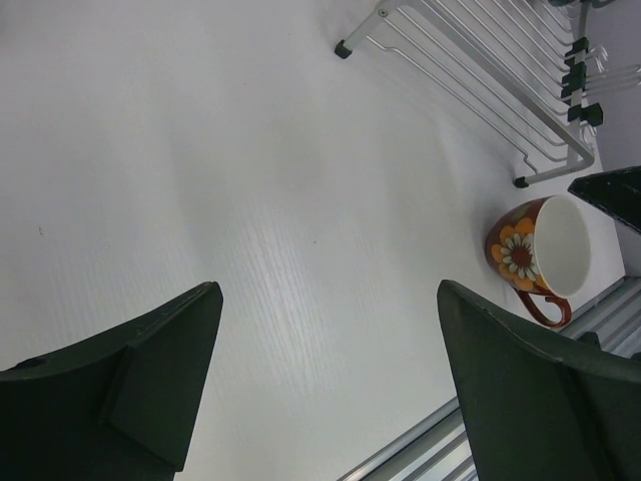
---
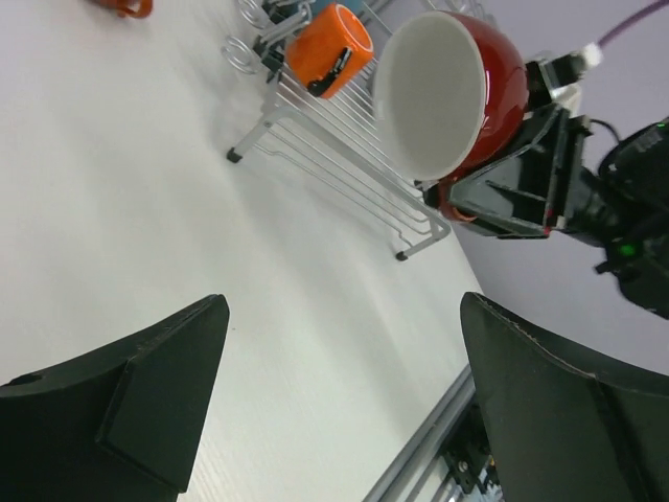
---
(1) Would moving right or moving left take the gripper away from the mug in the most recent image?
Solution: left
